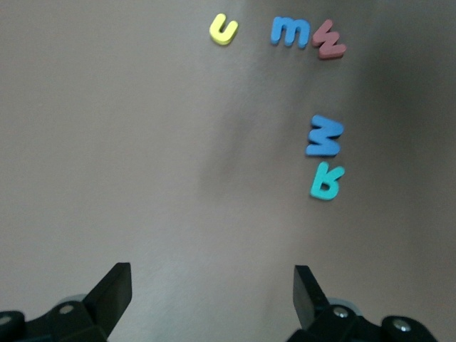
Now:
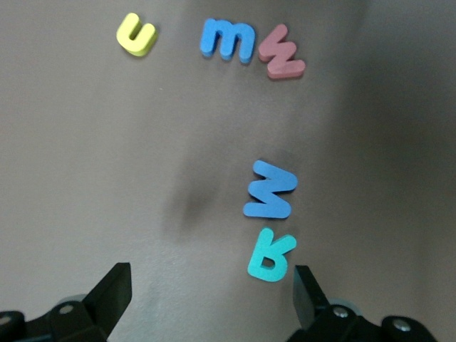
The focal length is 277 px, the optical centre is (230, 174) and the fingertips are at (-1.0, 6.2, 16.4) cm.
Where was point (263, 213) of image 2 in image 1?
[320, 152]
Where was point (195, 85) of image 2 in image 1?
[266, 65]
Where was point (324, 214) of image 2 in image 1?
[363, 151]
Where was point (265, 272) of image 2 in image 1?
[323, 193]
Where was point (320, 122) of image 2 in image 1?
[357, 88]
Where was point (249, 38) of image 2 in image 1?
[305, 29]
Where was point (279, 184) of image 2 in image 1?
[331, 131]
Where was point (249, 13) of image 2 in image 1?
[305, 12]
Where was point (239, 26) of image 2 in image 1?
[298, 21]
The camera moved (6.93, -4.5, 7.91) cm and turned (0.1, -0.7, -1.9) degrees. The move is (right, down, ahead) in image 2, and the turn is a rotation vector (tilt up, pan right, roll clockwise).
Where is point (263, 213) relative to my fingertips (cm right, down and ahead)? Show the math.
In image 1: (320, 152)
Lens distortion: small
With the camera's turn undone = (320, 152) rotated by (-0.1, 0.7, 1.9) degrees = (324, 155)
Parallax in x = 324 − 263 = 61 px
Pixels from centre = 324 − 230 = 94 px
Depth = (focal length × move right − pixels from centre × move ahead) ÷ parallax = (277 × 6.93 − 94 × 7.91) ÷ 61 = (1919.61 − 743.54) ÷ 61 = 1176.07 ÷ 61 = 19.3 cm
Right of the camera = (x − centre x) × depth ÷ focal length = (263 − 230) × 19.3 ÷ 277 = 2.3 cm
Down from the camera = (y − centre y) × depth ÷ focal length = (213 − 174) × 19.3 ÷ 277 = 2.7 cm
Offset = (right, down, depth) − fingertips = (2.3, 2.7, 19.3) − (-1.0, 6.2, 16.4) = (3.3, -3.5, 2.9) cm
If I closed now, would that point be between the fingertips? no
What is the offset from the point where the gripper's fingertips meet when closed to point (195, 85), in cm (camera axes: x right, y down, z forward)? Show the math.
In image 1: (266, 65)
Lens distortion: small
With the camera's turn undone = (266, 65) rotated by (-0.1, 0.7, 1.9) degrees = (273, 67)
Parallax in x = 273 − 195 = 78 px
Pixels from centre = 273 − 230 = 43 px
Depth = (focal length × move right − pixels from centre × move ahead) ÷ parallax = (277 × 6.93 − 43 × 7.91) ÷ 78 = (1919.61 − 340.13) ÷ 78 = 1579.48 ÷ 78 = 20.2 cm
Right of the camera = (x − centre x) × depth ÷ focal length = (195 − 230) × 20.2 ÷ 277 = -2.6 cm
Down from the camera = (y − centre y) × depth ÷ focal length = (85 − 174) × 20.2 ÷ 277 = -6.5 cm
Offset = (right, down, depth) − fingertips = (-2.6, -6.5, 20.2) − (-1.0, 6.2, 16.4) = (-1.6, -12.7, 3.8) cm
If I closed now, would that point be between the fingertips? no
